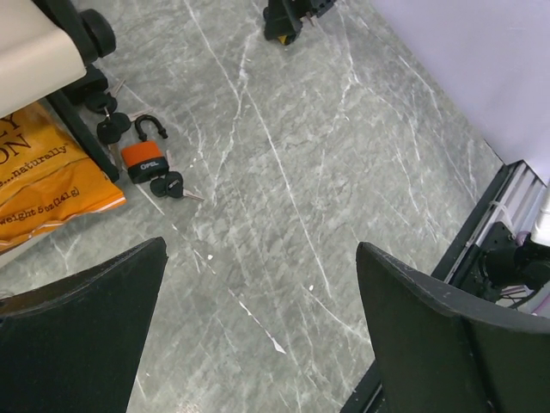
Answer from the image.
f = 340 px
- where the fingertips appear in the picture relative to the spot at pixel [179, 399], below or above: above
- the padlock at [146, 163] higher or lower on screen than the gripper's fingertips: higher
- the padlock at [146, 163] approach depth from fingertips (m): 0.210
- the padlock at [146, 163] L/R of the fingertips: left
